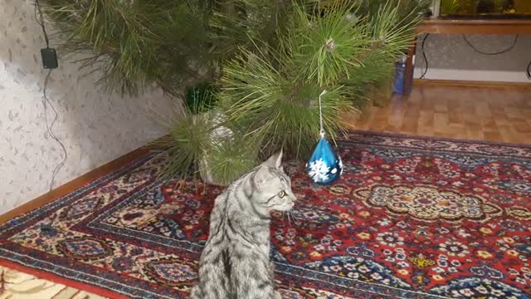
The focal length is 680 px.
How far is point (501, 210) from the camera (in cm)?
173.2
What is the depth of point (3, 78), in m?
1.694
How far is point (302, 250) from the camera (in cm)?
155.5
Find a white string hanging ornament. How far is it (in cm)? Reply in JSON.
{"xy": [323, 157], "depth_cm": 134.1}
